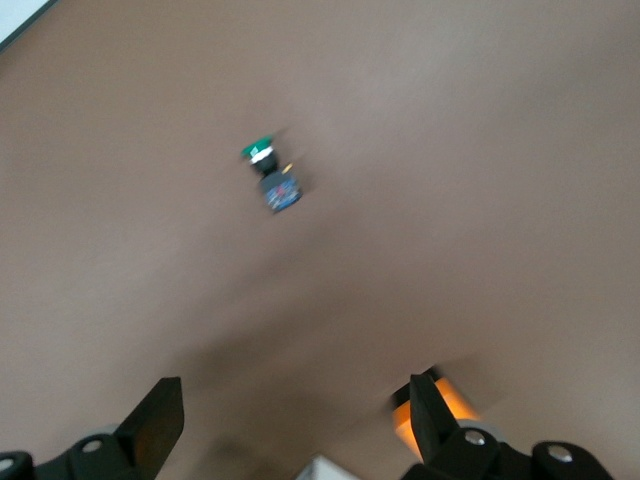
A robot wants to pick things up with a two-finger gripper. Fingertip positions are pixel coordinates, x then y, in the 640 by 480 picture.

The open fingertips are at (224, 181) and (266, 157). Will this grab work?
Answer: No

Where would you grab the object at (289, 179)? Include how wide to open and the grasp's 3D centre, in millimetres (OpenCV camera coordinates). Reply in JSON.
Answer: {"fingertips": [[254, 183], [298, 160]], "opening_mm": 58, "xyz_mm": [-53, -80, 445]}

